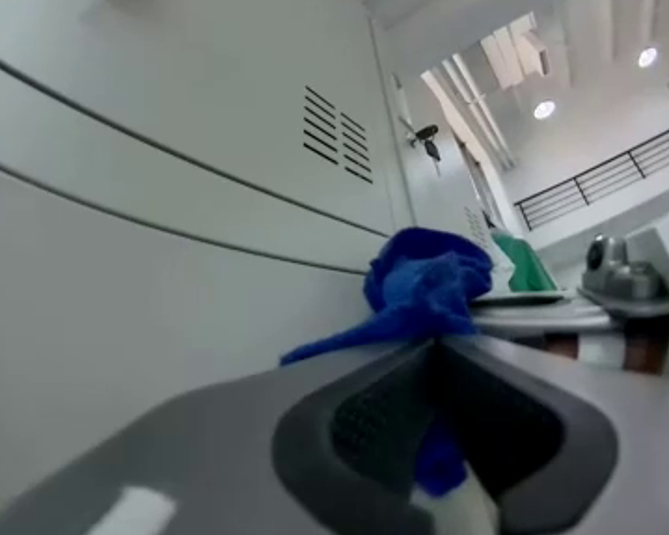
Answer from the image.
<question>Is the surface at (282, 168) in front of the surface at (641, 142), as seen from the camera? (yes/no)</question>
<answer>yes</answer>
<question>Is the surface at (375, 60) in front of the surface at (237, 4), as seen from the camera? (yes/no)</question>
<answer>no</answer>
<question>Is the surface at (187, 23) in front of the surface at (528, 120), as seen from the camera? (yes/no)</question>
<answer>yes</answer>
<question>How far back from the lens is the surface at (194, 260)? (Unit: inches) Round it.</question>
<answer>4 in</answer>
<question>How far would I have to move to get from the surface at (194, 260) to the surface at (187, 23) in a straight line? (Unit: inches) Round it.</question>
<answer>5 in</answer>
